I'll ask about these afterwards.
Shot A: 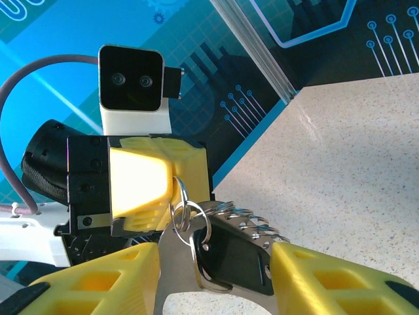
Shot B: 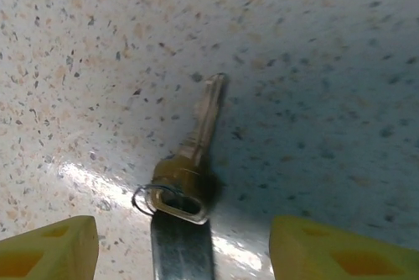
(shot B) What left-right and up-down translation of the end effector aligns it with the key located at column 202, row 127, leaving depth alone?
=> 7 millimetres to the right and 15 millimetres up
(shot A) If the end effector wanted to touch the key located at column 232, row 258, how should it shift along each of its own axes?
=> 7 millimetres to the right, 8 millimetres down and 6 millimetres forward
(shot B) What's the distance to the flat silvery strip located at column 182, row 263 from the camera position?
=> 119 millimetres
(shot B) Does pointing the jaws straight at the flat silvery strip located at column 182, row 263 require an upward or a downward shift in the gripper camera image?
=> Down
